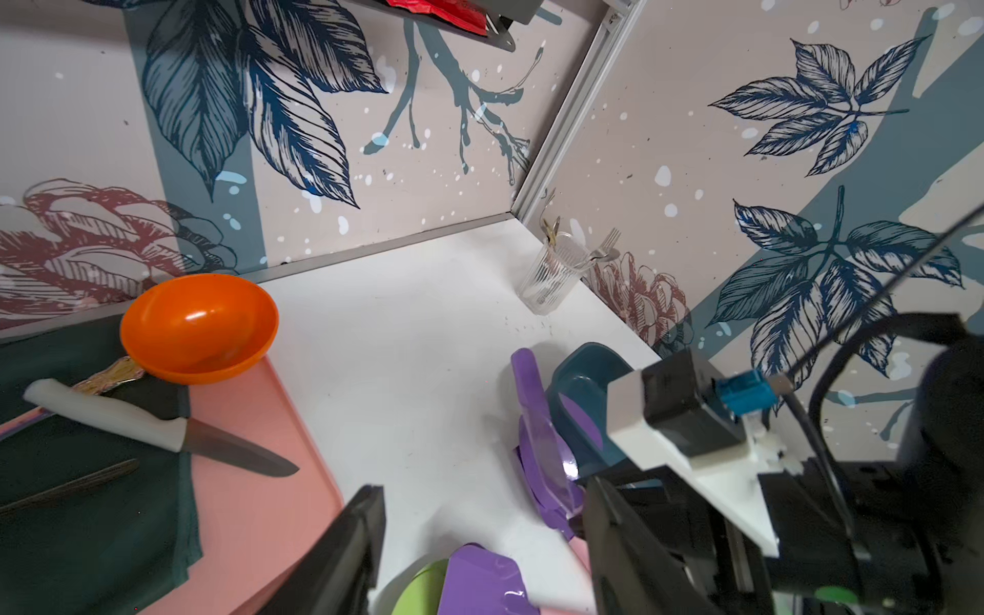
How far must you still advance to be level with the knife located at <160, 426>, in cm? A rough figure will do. 15 centimeters more.
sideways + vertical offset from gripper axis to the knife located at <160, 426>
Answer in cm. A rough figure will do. It's 27 centimeters left and 13 centimeters down in the gripper's frame.
